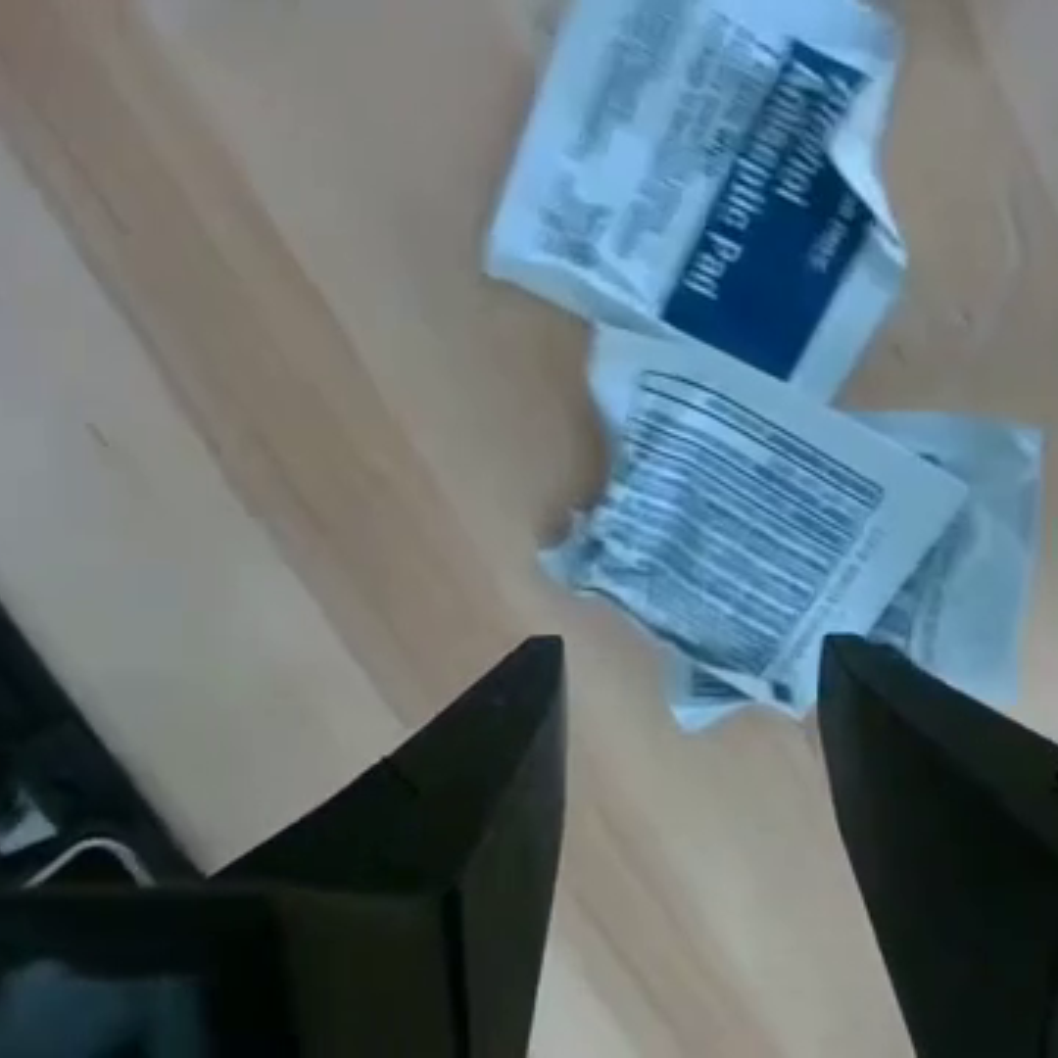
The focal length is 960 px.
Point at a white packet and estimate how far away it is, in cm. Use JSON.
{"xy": [692, 221], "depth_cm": 11.6}
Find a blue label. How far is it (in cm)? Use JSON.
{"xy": [789, 221], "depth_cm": 11.3}
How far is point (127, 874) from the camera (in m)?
0.18
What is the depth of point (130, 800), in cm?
18.8
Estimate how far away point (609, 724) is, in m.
0.15
